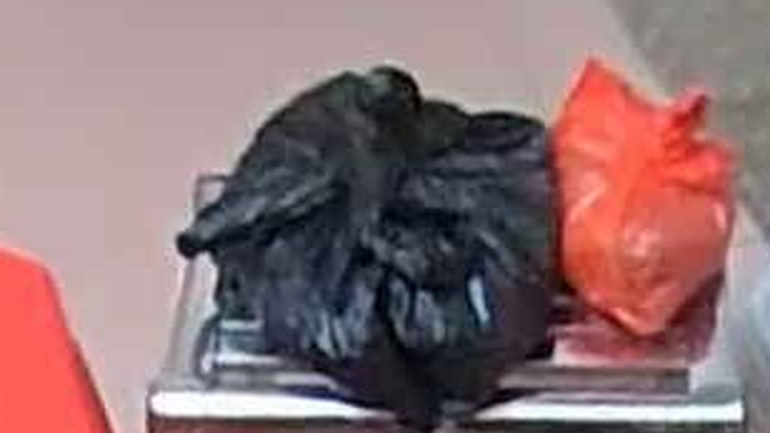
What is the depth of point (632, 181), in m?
0.941
